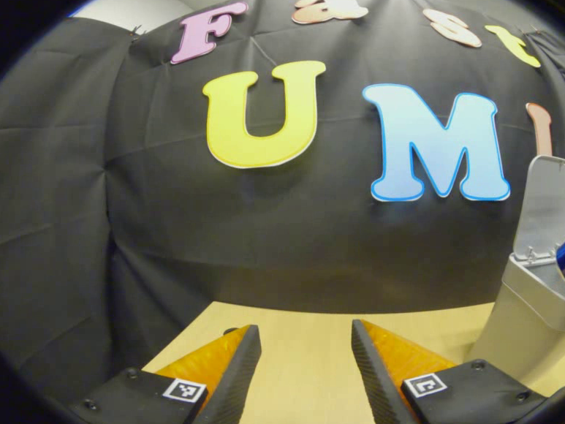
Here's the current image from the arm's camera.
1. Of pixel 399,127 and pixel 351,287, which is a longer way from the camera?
pixel 351,287
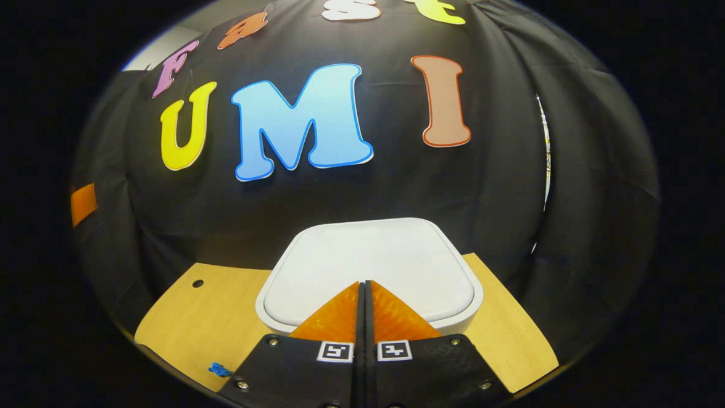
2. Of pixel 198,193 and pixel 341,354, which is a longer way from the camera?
pixel 198,193
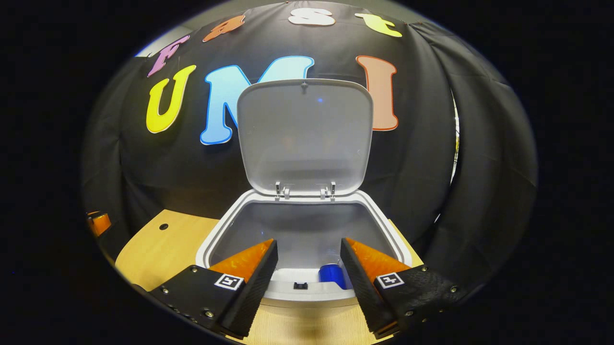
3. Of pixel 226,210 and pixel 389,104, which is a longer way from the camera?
pixel 226,210
